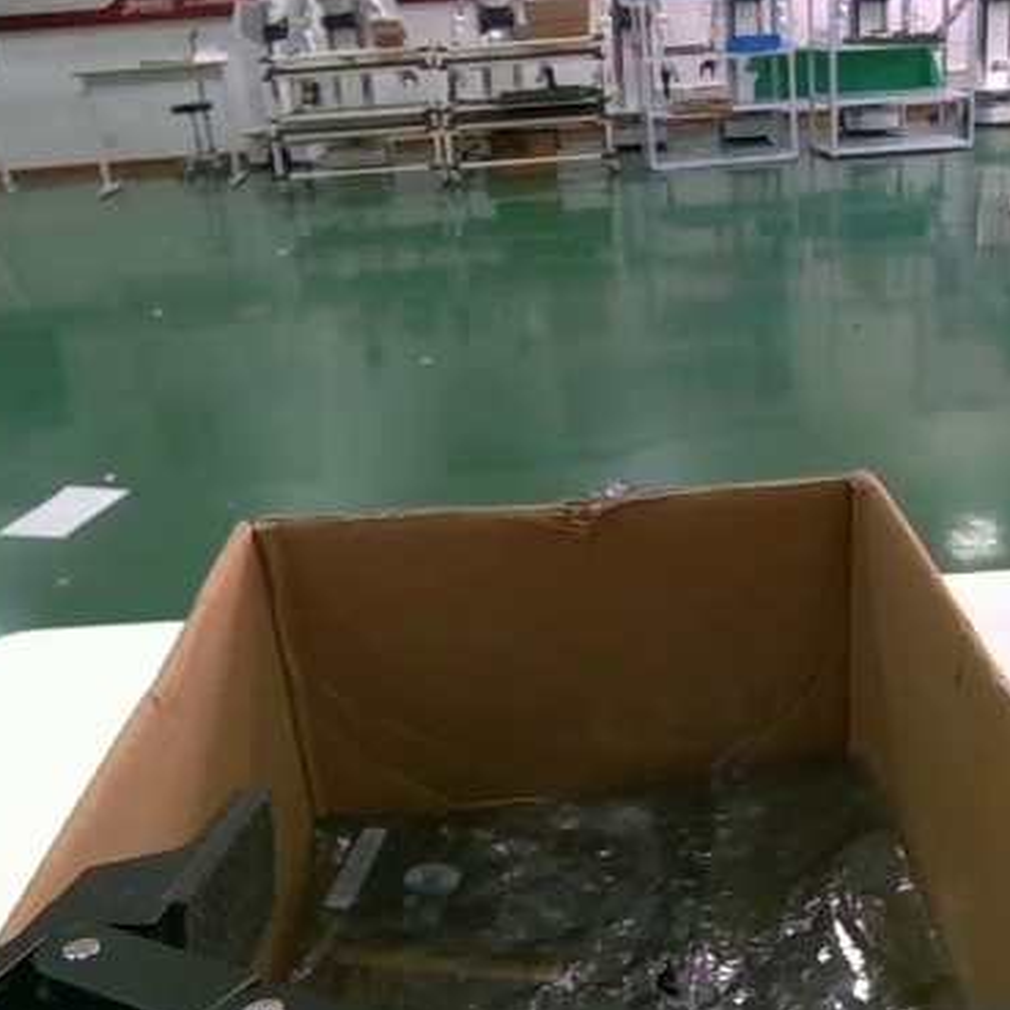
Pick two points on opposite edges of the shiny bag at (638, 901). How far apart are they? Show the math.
Real size ≈ 21.3 cm
Edges: (316, 926), (912, 880)
Size in pixels = √((912 - 316)² + (926 - 880)²) = 598 px
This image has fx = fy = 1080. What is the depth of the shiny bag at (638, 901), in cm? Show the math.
Depth = focal length × real size / size in pixels = 1080 × 21.3 / 598 = 38.5 cm
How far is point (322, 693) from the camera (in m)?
0.43
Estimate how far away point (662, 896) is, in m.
0.39
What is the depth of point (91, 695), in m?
0.56
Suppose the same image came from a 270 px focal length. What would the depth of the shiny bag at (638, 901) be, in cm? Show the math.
Depth = focal length × real size / size in pixels = 270 × 21.3 / 598 = 9.6 cm
